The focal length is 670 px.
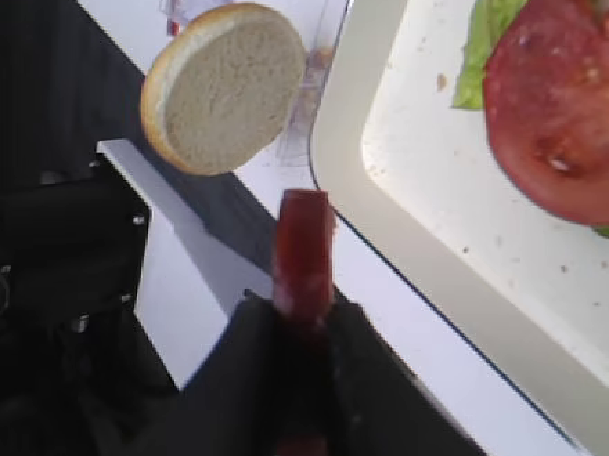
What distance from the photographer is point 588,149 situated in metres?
0.198

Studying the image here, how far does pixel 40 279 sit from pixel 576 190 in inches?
13.43

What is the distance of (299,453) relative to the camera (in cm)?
11.1

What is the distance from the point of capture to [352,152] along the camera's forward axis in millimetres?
315

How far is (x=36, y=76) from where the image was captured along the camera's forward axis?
2868mm

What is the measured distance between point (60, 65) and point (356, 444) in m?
2.810

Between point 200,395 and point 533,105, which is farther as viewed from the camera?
point 533,105

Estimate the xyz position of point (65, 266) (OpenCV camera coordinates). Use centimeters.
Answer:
(-15.4, 2.4, 44.1)

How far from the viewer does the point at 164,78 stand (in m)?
0.278

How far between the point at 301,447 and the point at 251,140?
0.237 metres

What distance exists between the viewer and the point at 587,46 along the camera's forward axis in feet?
0.628

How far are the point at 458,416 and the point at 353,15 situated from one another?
0.178 meters

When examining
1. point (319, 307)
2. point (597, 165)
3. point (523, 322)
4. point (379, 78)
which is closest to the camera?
point (319, 307)

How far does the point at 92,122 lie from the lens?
98.36 inches

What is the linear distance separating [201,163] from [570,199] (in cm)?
17.5

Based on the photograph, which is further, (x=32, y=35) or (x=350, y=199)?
(x=32, y=35)

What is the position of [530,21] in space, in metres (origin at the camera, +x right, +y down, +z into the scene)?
(0.068, -0.063, 0.201)

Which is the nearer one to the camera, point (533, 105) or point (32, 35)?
point (533, 105)

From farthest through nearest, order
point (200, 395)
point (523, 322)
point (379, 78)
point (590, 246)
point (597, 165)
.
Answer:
point (379, 78), point (523, 322), point (590, 246), point (597, 165), point (200, 395)

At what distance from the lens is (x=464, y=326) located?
25.9 centimetres

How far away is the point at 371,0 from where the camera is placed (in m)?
0.271

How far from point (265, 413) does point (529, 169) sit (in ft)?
0.472

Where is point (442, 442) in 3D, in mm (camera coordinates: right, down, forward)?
(15, 24, 77)
